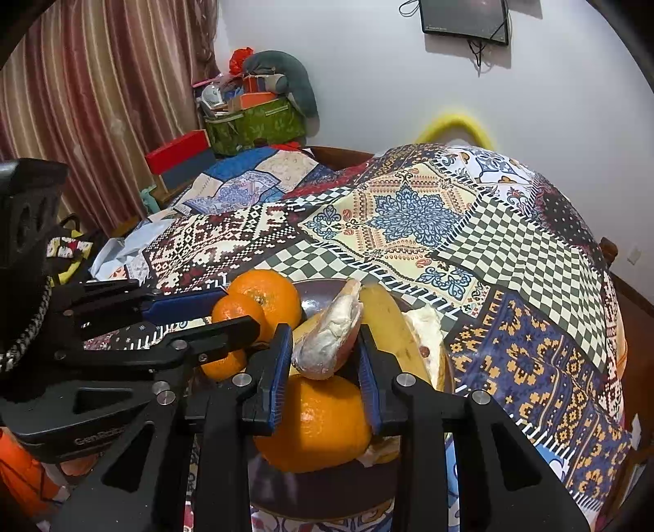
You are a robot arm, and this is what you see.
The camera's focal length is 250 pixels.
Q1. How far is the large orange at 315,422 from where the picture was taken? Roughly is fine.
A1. Approximately 10 cm

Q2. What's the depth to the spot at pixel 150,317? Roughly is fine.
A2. Approximately 12 cm

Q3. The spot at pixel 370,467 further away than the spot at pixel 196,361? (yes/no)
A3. Yes

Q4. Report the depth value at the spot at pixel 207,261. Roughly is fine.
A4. Approximately 27 cm

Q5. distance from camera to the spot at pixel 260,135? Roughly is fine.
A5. Approximately 126 cm

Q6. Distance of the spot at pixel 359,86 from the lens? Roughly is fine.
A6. Approximately 109 cm

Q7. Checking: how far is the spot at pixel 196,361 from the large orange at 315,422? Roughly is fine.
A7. Approximately 6 cm

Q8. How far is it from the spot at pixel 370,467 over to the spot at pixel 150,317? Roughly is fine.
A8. Approximately 16 cm

